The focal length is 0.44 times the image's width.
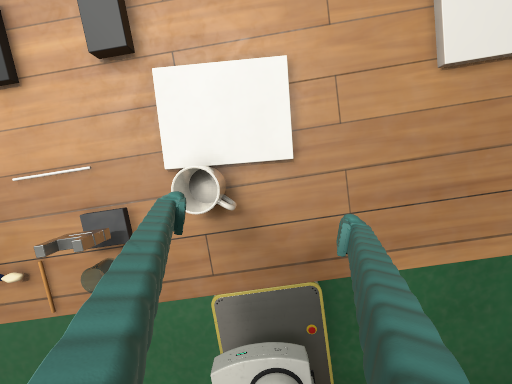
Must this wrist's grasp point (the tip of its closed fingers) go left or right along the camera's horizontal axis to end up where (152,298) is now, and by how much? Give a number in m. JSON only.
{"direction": "left", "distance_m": 0.049}

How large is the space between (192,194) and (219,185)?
0.12 m

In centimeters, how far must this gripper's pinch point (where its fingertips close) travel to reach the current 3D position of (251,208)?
23.2

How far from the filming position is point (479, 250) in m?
0.53

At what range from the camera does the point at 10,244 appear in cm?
55.3

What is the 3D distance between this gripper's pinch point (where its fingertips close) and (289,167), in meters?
0.25

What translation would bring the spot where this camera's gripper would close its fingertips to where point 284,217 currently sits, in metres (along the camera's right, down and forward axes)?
(0.058, 0.021, 0.232)

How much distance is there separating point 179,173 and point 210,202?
0.12m

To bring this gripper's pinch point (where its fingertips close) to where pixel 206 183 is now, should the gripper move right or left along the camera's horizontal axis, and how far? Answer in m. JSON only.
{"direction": "left", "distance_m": 0.117}

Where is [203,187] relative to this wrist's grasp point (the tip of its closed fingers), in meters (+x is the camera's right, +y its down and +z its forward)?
(-0.124, -0.046, 0.221)

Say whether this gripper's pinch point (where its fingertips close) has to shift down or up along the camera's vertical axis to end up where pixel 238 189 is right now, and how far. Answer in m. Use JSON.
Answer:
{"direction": "up", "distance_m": 0.042}

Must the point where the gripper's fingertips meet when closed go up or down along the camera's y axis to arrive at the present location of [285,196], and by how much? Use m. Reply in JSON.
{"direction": "up", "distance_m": 0.026}

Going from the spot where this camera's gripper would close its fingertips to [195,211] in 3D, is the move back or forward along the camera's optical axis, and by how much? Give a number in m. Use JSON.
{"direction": "forward", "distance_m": 0.144}

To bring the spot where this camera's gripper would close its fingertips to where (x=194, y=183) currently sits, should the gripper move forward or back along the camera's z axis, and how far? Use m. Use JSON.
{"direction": "forward", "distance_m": 0.221}

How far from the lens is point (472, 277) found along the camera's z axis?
1.34 metres

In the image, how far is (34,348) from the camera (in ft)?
4.74

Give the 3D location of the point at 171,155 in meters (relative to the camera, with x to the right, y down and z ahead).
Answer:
(-0.182, -0.079, 0.506)

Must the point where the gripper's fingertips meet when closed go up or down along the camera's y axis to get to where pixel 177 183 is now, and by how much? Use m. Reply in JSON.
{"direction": "up", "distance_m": 0.053}

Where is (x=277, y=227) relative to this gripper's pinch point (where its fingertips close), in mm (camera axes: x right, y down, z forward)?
(42, 44, 235)

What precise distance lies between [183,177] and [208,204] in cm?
8.0
